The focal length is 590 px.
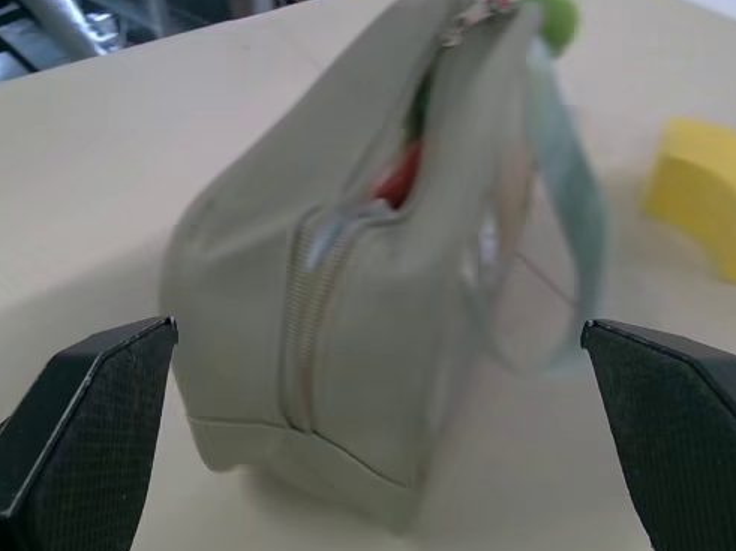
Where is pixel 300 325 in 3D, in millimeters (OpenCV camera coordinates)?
(-22, 16, 186)

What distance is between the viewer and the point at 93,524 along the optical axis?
0.07 metres

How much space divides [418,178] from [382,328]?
0.199 ft

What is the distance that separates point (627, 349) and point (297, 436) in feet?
0.45

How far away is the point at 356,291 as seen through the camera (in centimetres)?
18.2

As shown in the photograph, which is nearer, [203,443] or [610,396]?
[610,396]

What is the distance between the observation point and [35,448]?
0.06 metres

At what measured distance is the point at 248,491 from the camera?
0.25 meters

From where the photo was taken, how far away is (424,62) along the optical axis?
0.25m

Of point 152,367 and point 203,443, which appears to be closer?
point 152,367

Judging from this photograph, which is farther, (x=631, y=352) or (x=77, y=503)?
(x=631, y=352)

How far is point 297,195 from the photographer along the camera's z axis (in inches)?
7.91

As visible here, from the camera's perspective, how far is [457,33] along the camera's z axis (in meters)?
0.26

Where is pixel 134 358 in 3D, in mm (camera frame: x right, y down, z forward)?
(-33, 12, 80)

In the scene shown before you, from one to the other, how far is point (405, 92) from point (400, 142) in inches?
0.98

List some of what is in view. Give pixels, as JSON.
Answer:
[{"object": "green plush keychain", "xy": [555, 15]}]

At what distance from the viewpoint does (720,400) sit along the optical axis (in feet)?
0.23
